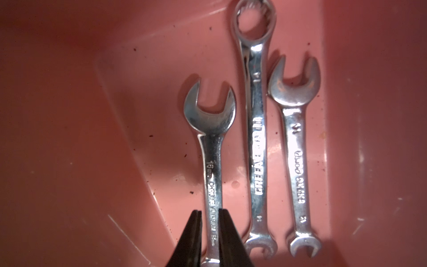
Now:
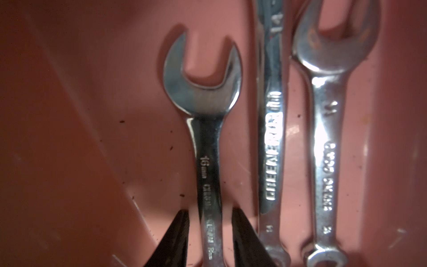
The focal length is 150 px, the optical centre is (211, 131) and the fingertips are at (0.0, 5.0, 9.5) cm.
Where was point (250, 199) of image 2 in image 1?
[244, 193]
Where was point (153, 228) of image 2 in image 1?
[167, 220]
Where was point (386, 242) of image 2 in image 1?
[350, 230]
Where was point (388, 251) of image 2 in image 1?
[352, 237]
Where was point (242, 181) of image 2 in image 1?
[237, 179]
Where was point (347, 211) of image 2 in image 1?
[318, 205]
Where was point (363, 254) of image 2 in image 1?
[334, 241]
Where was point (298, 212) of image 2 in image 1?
[281, 206]
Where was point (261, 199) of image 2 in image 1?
[252, 194]
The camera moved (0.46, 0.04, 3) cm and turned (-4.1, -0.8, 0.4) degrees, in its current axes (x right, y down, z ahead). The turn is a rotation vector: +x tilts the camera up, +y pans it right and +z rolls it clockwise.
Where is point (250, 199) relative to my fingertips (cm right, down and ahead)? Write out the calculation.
Same point in image 1: (244, 193)
Lens distortion: small, but non-square pixels can throw off triangulation
Depth ≈ 8.4 cm
Right of the camera ≈ 2.2 cm
Down from the camera ≈ 3.6 cm
From the fingertips = (right, down, depth) − fingertips = (2.2, 3.6, 8.4) − (0.0, 5.0, 9.5) = (2.2, -1.4, -1.1) cm
Would closing now pinch that exact spot? maybe
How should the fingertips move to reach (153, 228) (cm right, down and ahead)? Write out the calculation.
Same point in image 1: (167, 220)
Lens distortion: small, but non-square pixels can throw off triangulation
Depth ≈ 9.8 cm
Right of the camera ≈ -3.8 cm
Down from the camera ≈ 6.0 cm
From the fingertips = (right, down, depth) − fingertips = (-3.8, 6.0, 9.8) − (0.0, 5.0, 9.5) = (-3.8, 1.0, 0.3) cm
Would closing now pinch that exact spot? maybe
